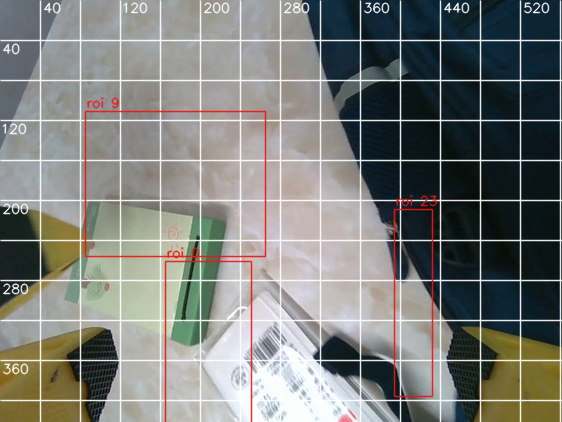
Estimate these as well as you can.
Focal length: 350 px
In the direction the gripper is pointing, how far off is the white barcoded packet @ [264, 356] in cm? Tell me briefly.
10.2 centimeters forward.

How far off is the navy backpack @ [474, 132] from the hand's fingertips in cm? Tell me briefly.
roughly 12.7 centimeters

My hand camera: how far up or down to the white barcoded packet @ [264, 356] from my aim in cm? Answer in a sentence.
I'd say 11.7 centimeters down.

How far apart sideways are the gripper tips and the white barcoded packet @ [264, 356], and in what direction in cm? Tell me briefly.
Roughly 1.1 centimeters to the left.

